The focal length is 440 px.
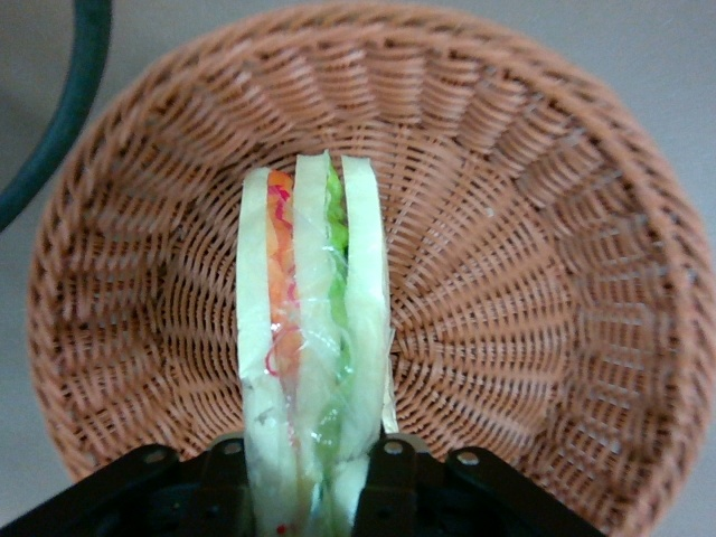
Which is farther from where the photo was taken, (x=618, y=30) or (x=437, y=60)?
(x=618, y=30)

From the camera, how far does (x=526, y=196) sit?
202mm

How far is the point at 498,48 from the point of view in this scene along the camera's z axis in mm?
153

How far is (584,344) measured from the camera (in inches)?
8.36

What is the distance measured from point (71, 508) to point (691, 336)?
8.09 inches

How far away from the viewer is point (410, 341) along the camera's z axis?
219mm

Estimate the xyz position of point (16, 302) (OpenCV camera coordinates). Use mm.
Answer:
(-200, 16, 250)

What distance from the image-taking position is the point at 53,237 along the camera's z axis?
0.601 ft

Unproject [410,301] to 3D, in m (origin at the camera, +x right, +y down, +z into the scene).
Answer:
(0.024, 0.014, 0.217)

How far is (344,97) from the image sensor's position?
0.187 meters

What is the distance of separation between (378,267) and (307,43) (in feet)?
0.307

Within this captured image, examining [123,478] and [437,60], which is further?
[437,60]

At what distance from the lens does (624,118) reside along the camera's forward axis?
15.5cm

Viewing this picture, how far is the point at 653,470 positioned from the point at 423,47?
0.194m

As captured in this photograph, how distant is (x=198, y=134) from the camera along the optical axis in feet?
0.618

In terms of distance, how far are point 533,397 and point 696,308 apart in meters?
0.084

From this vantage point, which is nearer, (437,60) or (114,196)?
(437,60)
